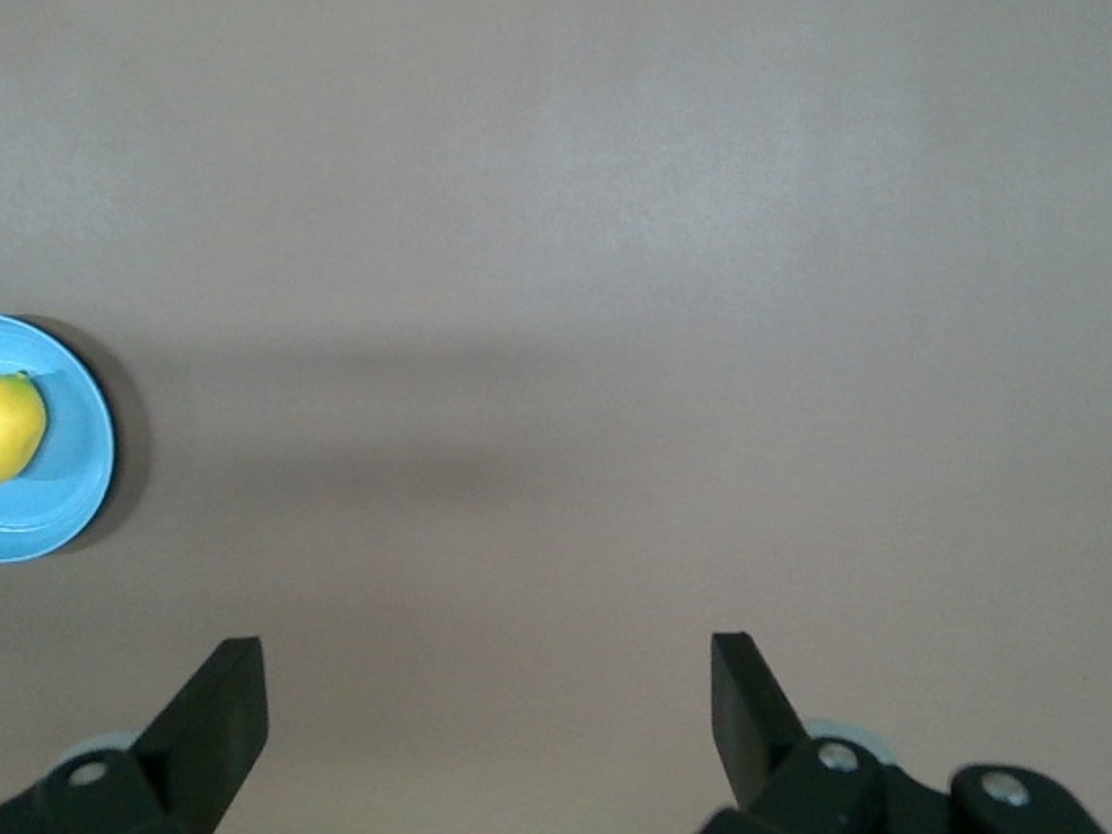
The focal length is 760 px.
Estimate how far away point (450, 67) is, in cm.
55.9
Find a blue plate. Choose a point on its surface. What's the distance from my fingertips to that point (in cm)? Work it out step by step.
Where the fingertips would meet: at (490, 644), depth ≈ 16.4 cm
Blue plate: at (18, 521), depth ≈ 60.5 cm
Forward = object depth - fingertip depth = 60.5 - 16.4 = 44.1 cm
Right of the fingertips ≈ -40.9 cm
Down from the fingertips ≈ 6.3 cm
Distance = √(forward² + right² + down²) = √(44.1² + (-40.9)² + 6.3²) = 60.5 cm
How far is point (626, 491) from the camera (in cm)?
59.9
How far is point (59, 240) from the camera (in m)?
0.58
